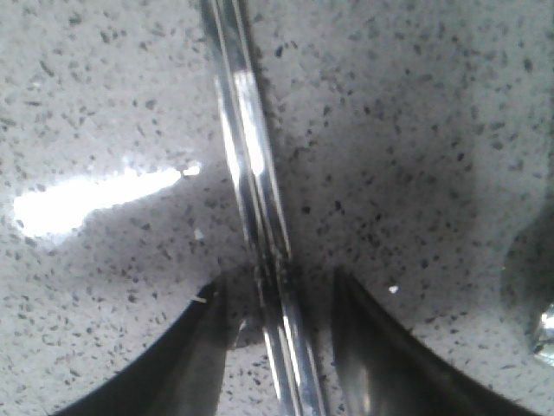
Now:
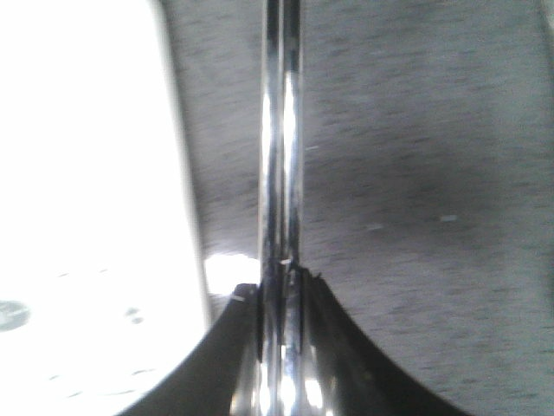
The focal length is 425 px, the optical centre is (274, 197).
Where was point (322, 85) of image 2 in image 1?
out of view
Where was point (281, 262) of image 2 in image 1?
moved
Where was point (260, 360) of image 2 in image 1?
moved
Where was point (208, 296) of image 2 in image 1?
out of view
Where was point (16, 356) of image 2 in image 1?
out of view
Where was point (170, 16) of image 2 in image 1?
out of view
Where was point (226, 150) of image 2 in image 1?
out of view
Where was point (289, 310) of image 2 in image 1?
moved
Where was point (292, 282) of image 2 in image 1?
moved
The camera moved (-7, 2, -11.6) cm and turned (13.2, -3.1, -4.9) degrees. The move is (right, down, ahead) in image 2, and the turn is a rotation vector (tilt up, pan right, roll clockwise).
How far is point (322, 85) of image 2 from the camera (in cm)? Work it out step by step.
Match in image 1: out of view, so can't triangulate
Depth by eye ≈ 22.4 cm
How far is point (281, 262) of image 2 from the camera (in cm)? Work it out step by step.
Match in image 1: it moved, so can't triangulate
Depth by eye ≈ 12.4 cm
